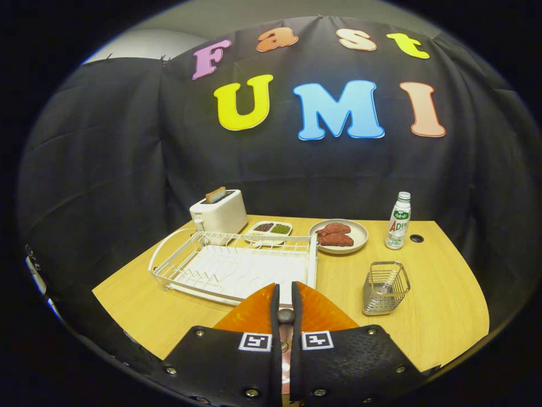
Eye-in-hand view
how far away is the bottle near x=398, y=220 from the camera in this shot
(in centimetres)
Looks like 43.1 cm.
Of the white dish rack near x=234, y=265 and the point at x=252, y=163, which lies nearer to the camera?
The white dish rack near x=234, y=265 is the nearer one.
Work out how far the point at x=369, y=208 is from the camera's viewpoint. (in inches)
The camera is 27.6 in from the point at x=369, y=208.
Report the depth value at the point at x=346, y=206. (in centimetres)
Close to 73.9 cm.
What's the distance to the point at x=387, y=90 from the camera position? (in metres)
The point at x=387, y=90 sits about 0.494 m away.
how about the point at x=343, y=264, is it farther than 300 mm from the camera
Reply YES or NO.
YES
